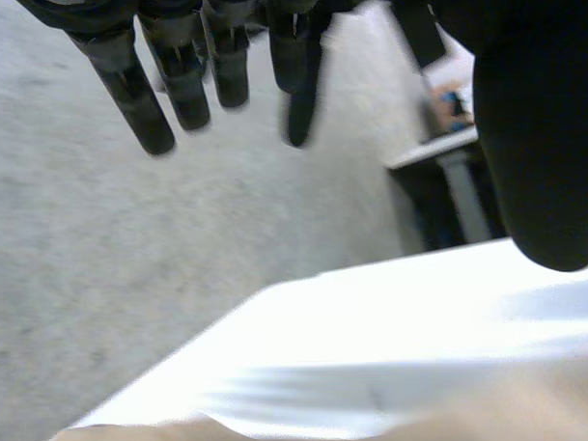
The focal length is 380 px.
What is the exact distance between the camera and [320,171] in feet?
4.35

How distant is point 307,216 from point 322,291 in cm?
48.1

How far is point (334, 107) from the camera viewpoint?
4.953 feet

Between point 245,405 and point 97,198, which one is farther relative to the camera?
point 97,198

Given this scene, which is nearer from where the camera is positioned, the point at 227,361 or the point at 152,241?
the point at 227,361

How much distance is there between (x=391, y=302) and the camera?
572 mm

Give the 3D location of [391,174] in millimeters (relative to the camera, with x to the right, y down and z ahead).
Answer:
(461, -219, 1792)

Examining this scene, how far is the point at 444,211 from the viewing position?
1883 mm

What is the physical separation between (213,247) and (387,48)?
1.76 metres

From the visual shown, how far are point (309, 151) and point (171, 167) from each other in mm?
564

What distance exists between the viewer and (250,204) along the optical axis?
3.372 feet

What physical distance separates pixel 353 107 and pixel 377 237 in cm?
57.3

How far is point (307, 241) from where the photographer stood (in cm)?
118.2

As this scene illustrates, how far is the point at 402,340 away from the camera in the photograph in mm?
453

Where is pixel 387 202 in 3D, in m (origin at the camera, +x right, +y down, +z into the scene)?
(0.417, -0.081, 1.685)

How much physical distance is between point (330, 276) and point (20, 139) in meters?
0.63

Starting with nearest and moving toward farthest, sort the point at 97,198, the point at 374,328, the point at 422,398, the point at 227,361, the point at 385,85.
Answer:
the point at 422,398 → the point at 374,328 → the point at 227,361 → the point at 97,198 → the point at 385,85

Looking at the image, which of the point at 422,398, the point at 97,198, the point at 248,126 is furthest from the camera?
the point at 248,126

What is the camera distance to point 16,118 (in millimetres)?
645

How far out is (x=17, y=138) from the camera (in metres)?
0.64

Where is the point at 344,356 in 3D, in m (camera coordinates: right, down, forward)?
(0.062, 0.169, 0.467)

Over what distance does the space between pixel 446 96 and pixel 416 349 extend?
2.15 m

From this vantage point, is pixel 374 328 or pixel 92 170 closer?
pixel 374 328
